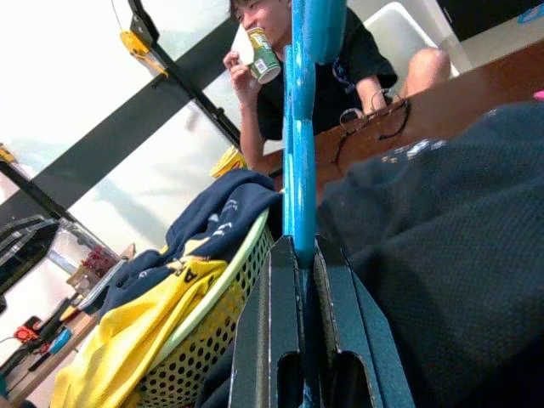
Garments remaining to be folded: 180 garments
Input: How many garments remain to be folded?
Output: There are 180 garments remaining to be folded.
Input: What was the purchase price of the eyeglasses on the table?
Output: The purchase price of the eyeglasses cannot be determined from the photograph.
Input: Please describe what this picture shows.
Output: A gripper holds a glossy blue object in front of a basket of clothing, while a person in a dark shirt sits at a brown table and drinks from a green and white container.
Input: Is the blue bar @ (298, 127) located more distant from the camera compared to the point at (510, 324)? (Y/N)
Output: Y
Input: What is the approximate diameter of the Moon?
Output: The Moon is approximately 3,475 kilometres in diameter.
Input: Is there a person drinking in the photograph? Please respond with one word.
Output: Yes
